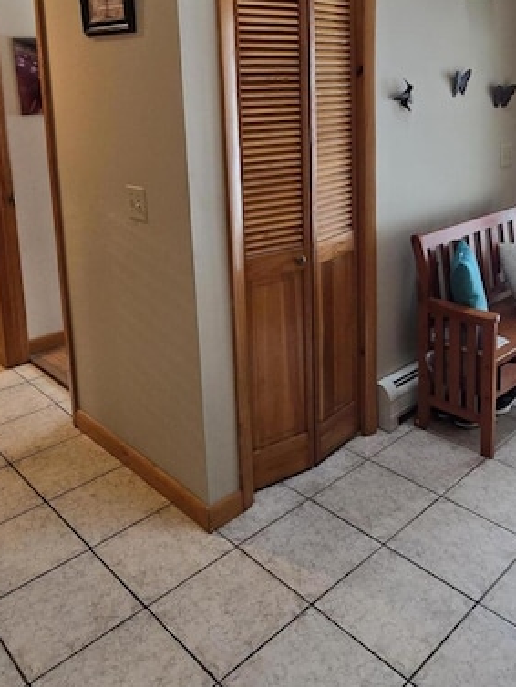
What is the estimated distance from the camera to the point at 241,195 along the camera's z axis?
83.1 inches

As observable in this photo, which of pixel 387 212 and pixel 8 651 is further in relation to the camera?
pixel 387 212

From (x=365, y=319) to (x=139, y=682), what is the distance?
143 centimetres

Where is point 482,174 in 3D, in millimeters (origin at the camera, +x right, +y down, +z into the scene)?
(1143, -866, 3059)

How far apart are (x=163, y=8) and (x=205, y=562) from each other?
1770mm

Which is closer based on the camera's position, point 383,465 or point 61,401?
point 383,465

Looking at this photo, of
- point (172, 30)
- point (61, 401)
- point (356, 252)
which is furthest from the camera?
point (61, 401)

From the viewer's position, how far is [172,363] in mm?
2319

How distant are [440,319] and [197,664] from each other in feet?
4.98

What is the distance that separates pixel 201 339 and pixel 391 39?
141 cm

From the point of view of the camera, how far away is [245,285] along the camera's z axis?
2.24m

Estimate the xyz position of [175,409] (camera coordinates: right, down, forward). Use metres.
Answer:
(-0.28, 0.19, 2.38)

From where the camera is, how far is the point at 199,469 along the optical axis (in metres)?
2.37

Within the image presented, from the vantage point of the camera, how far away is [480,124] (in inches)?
116

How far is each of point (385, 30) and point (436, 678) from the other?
213 centimetres

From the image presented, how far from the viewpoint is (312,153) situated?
7.33 feet

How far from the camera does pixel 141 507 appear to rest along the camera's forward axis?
2.58 metres

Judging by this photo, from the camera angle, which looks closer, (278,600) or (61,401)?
(278,600)

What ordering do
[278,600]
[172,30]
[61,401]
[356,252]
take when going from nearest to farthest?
[172,30] → [278,600] → [356,252] → [61,401]

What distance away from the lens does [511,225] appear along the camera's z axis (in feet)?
10.1

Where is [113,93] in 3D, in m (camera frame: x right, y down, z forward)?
(-0.51, -0.89, 2.13)

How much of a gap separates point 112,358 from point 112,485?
0.48 meters

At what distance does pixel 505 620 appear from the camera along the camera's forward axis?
2019 millimetres
